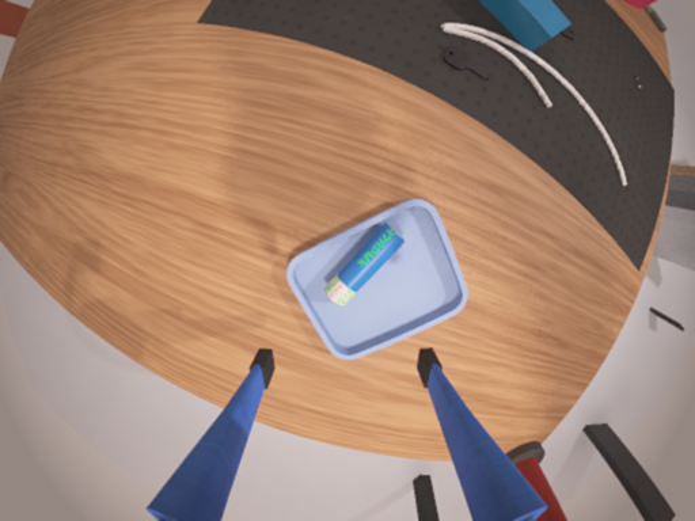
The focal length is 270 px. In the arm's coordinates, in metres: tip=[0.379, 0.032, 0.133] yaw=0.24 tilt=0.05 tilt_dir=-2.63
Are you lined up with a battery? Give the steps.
Battery: pixel (364, 265)
Where the gripper would land: (350, 295)
Gap right in the picture ≈ 0.011 m
Gap up in the picture ≈ 0.032 m
Picture right, in the arm's axes = (cos(yaw), sin(yaw)) = (cos(0.24), sin(0.24)) = (0.971, 0.238)
Picture up, in the arm's axes = (-sin(yaw), cos(yaw)) = (-0.238, 0.971)
Move = gap right * picture right + gap up * picture up = 0.011 * (0.971, 0.238) + 0.032 * (-0.238, 0.971) = (0.003, 0.034) m
New position = tip + move = (0.379, 0.032) + (0.003, 0.034) = (0.382, 0.066) m
Length of the move = sqrt(0.003^2 + 0.034^2) = 0.034 m
Lined up (within 0.02 m)? 0.034 >= 0.02, so no
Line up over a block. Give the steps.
Block: pixel (527, 22)
Where the gripper would land: (350, 295)
Gap right in the picture ≈ 0.155 m
Gap up in the picture ≈ 0.252 m
Picture right, in the arm's axes = (cos(yaw), sin(yaw)) = (cos(0.24), sin(0.24)) = (0.971, 0.238)
Picture up, in the arm's axes = (-sin(yaw), cos(yaw)) = (-0.238, 0.971)
Move = gap right * picture right + gap up * picture up = 0.155 * (0.971, 0.238) + 0.252 * (-0.238, 0.971) = (0.091, 0.282) m
New position = tip + move = (0.379, 0.032) + (0.091, 0.282) = (0.470, 0.314) m
Length of the move = sqrt(0.091^2 + 0.282^2) = 0.296 m
Lined up to begin with (within 0.02 m)? 0.296 >= 0.02, so no
